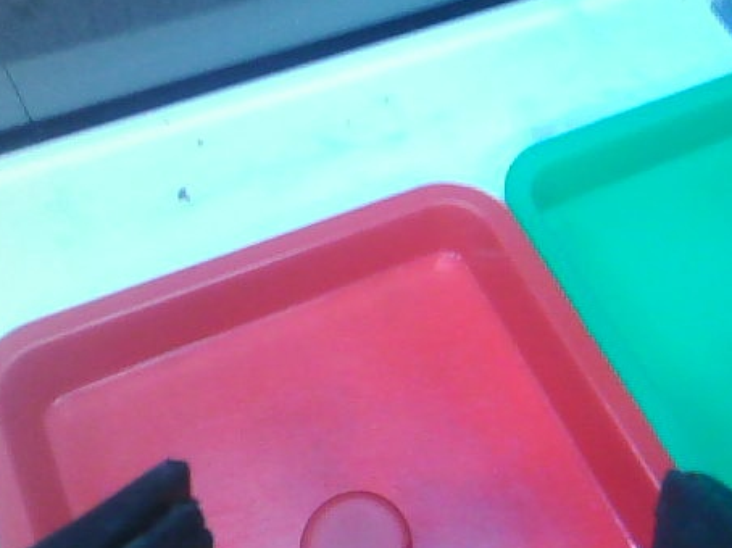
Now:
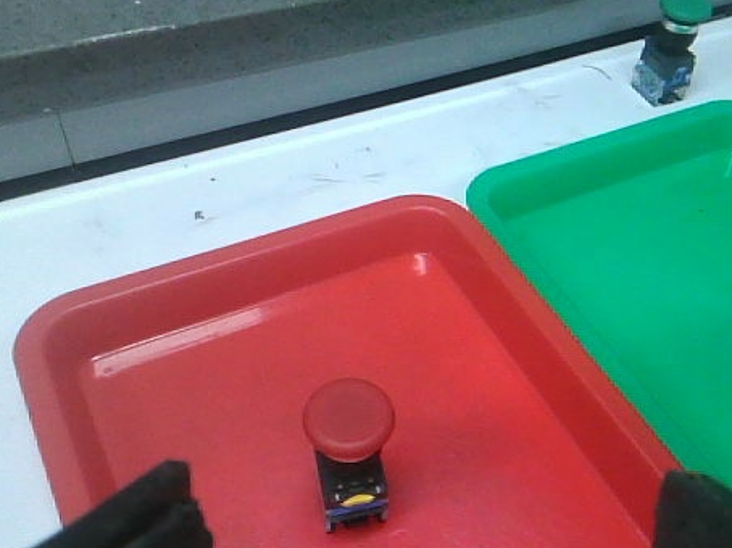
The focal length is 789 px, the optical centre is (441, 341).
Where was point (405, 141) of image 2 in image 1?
[431, 88]
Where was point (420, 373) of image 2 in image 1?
[440, 418]
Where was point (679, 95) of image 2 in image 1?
out of view
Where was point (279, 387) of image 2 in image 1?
[276, 436]
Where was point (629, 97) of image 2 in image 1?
[706, 26]
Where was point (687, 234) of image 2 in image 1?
out of view
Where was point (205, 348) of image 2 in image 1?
[190, 382]
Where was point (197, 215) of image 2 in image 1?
[181, 194]
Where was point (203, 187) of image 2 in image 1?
[188, 154]
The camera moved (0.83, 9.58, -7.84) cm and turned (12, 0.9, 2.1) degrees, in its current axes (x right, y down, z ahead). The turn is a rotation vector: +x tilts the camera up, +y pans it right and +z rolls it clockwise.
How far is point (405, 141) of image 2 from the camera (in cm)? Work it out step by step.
In image 1: (431, 88)
Lens distortion: small
Corrected for the turn = (431, 88) rotated by (-12, -0.9, -2.1) degrees = (413, 262)
Parallax in y = 262 - 141 = 121 px
Pixels from centre = 262 - 341 = -79 px
Depth = (focal length * move down - pixels from centre * move ahead) / parallax = (789 * 9.58 - (-79) * (-7.84)) / 121 = (7558.62 - 619.36) / 121 = 6939.26 / 121 = 57.3 cm
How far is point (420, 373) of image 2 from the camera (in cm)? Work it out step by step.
In image 1: (440, 418)
Lens distortion: small
Corrected for the turn = (440, 418) rotated by (-12, -0.9, -2.1) degrees = (433, 591)
Parallax in y = 591 - 373 = 218 px
Pixels from centre = 591 - 341 = 250 px
Depth = (focal length * move down - pixels from centre * move ahead) / parallax = (789 * 9.58 - 250 * (-7.84)) / 218 = (7558.62 - (-1960)) / 218 = 9518.62 / 218 = 43.7 cm
